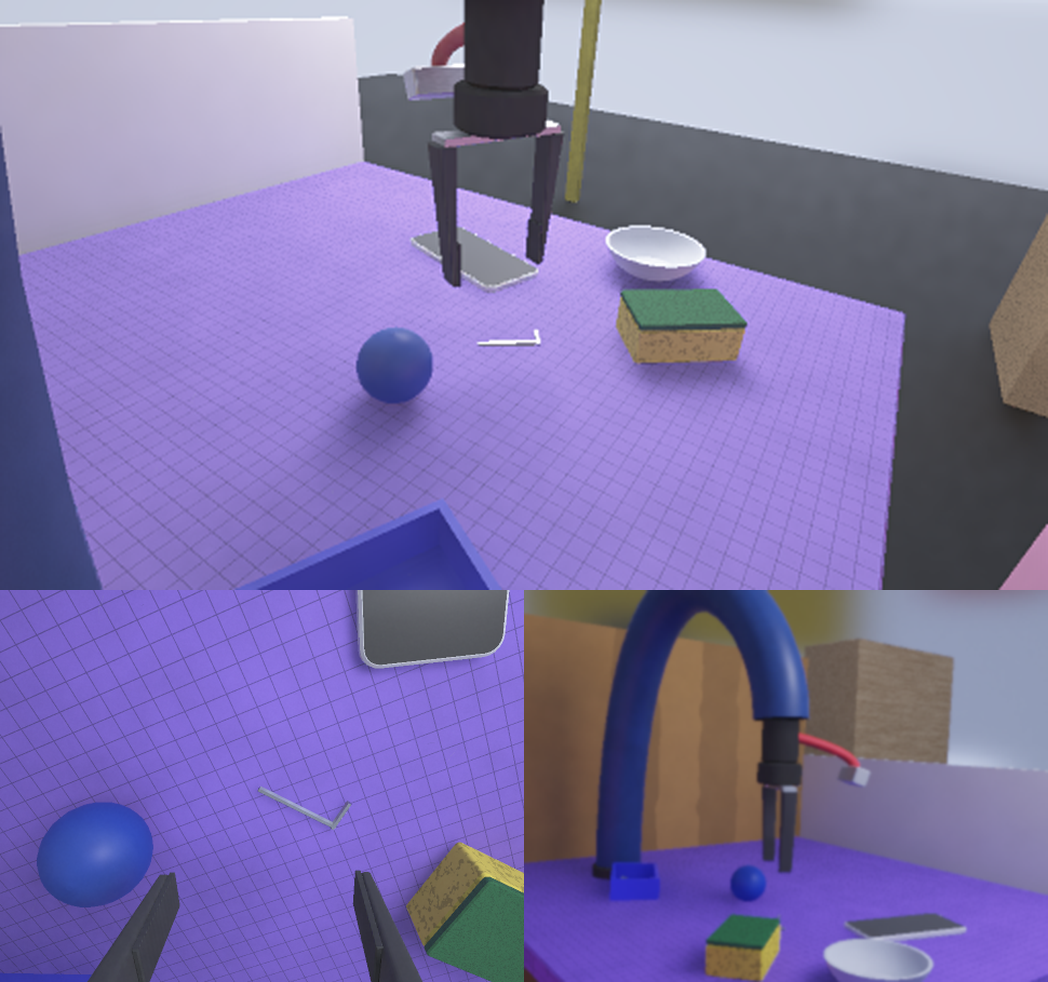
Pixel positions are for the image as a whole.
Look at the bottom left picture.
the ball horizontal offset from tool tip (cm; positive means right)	-8.6
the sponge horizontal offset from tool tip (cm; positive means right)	+13.6
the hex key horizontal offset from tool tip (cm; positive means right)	+2.1
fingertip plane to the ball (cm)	2.5
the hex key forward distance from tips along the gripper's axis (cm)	7.3
